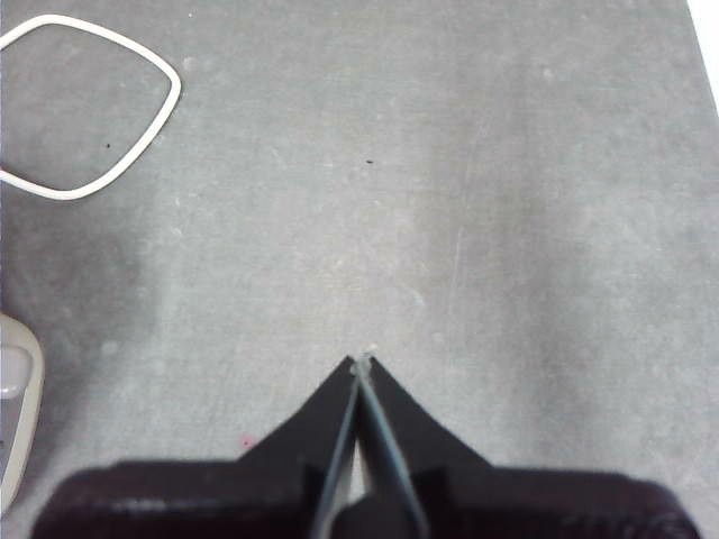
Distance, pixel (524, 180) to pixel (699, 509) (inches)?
12 inches
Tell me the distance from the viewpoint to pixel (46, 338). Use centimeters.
37 centimeters
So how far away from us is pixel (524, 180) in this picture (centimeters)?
48 centimeters
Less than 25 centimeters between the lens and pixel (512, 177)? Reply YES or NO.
NO
